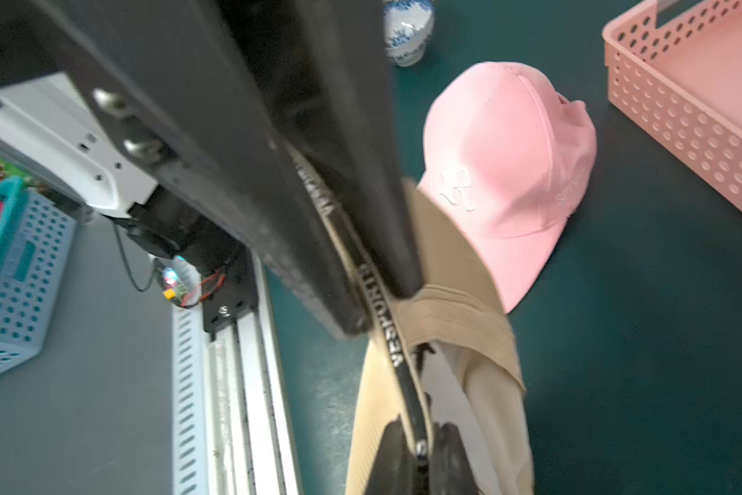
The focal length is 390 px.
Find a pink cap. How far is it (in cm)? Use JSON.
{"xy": [510, 142], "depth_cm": 33.6}
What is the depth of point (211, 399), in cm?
41.8
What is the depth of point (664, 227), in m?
0.365
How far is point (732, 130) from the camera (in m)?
0.315
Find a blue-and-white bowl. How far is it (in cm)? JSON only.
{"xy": [410, 12], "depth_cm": 60.0}
